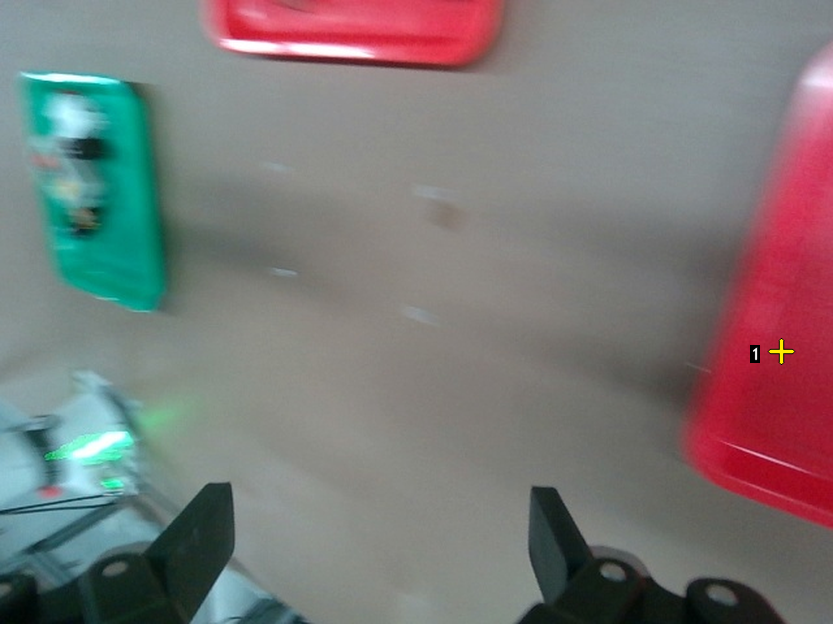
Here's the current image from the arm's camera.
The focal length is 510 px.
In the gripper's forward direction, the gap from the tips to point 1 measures 21.5 cm.
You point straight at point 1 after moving 28.8 cm right and 0.6 cm up.
